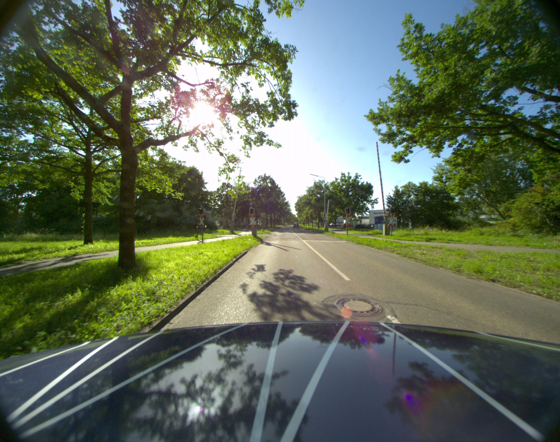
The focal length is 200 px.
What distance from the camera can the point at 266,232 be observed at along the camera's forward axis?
88.8 ft

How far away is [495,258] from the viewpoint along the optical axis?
746 cm

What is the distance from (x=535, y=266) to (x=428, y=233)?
49.9ft

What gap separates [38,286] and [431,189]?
44.9 m

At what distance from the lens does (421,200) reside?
34364 mm

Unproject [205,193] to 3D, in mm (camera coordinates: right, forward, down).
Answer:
(-15209, 39603, -6020)

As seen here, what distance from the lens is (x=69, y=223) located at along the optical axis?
3109cm

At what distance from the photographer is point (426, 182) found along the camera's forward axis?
3702cm

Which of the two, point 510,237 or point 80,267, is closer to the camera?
point 80,267

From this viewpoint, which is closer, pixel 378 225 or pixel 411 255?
pixel 411 255

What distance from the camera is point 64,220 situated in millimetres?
31665

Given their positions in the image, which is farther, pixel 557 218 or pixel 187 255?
pixel 557 218

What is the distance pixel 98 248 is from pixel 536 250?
2276 cm

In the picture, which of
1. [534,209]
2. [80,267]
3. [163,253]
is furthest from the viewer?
[534,209]

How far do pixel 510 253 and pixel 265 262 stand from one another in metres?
10.6

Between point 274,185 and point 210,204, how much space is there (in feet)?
51.4

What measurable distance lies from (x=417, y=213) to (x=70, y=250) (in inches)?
1690

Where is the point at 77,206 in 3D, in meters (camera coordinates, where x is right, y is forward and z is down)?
(-36.27, 34.97, -2.98)

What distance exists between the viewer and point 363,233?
2519 centimetres

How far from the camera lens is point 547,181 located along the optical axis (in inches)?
509

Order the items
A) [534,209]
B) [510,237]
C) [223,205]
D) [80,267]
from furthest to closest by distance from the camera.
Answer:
1. [223,205]
2. [510,237]
3. [534,209]
4. [80,267]

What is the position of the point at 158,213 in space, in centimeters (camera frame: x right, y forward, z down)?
(-1793, 2871, -141)

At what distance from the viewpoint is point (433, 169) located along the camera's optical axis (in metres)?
37.7
